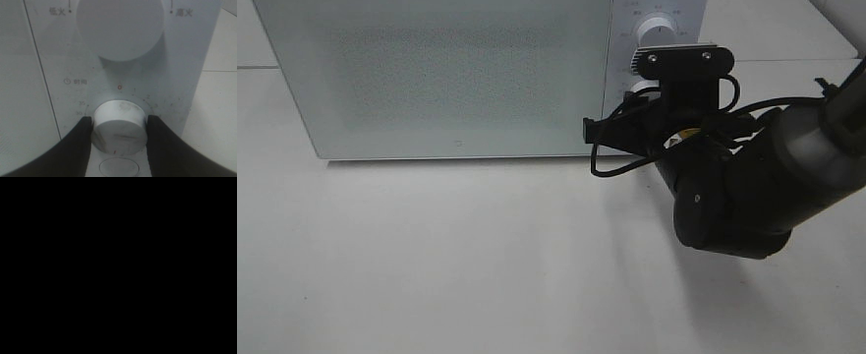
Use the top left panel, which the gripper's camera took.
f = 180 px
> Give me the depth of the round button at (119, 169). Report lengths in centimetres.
~16.6 cm
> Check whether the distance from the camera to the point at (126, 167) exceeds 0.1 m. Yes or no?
Yes
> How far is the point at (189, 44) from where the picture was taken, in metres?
~0.099 m
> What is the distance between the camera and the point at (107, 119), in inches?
~4.3 in
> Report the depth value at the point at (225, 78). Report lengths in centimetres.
~38.1 cm
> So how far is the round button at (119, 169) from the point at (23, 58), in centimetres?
~12.3 cm
